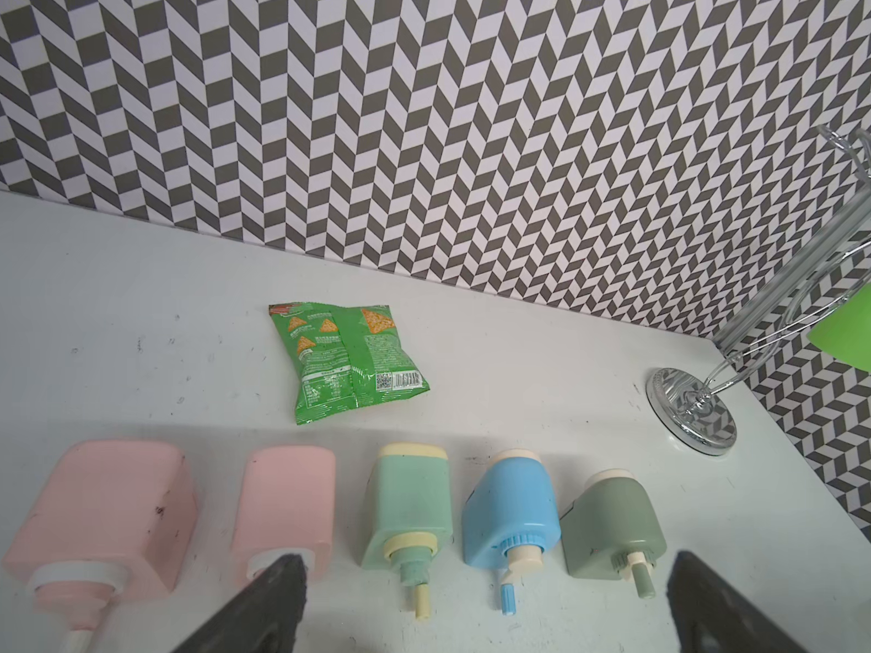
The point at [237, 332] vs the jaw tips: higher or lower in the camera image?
higher
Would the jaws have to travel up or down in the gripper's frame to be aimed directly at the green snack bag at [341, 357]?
down
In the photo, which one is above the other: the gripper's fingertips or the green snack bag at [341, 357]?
the green snack bag at [341, 357]
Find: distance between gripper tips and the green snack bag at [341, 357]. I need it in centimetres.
roughly 29.6 centimetres
